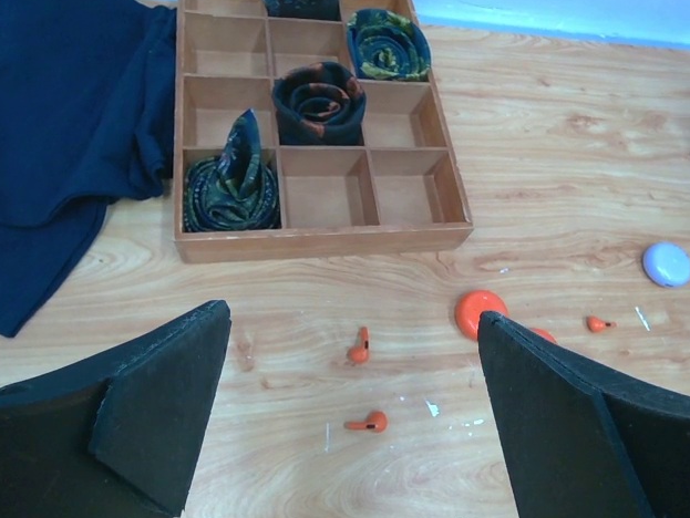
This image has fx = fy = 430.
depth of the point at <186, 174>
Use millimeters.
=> 374
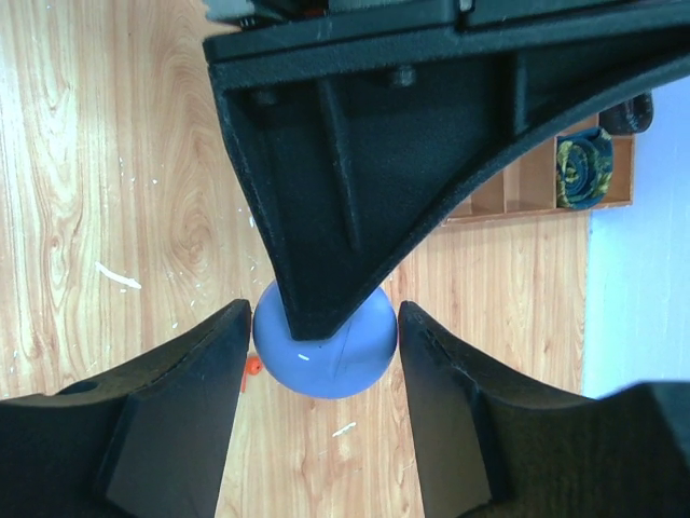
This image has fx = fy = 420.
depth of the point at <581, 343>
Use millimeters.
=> 607
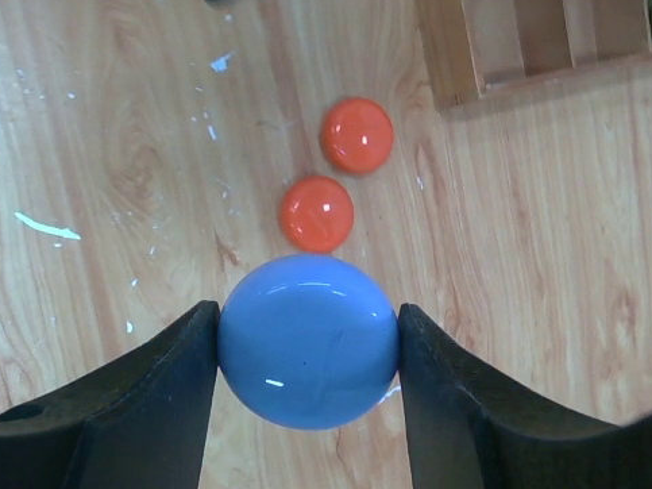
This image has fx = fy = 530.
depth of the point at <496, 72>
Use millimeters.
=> 396
